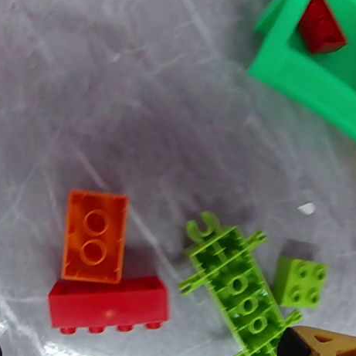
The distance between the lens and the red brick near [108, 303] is 6 inches.
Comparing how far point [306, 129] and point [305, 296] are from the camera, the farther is point [306, 129].
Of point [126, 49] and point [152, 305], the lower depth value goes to point [152, 305].
